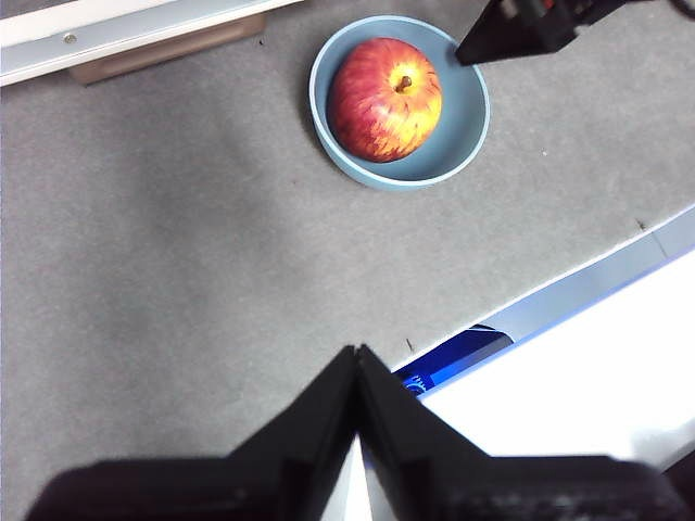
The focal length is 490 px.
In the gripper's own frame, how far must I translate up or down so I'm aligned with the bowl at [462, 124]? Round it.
4 cm up.

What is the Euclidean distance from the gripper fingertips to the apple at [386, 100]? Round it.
Approximately 22 cm.

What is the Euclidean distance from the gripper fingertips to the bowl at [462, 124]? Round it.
Approximately 26 cm.

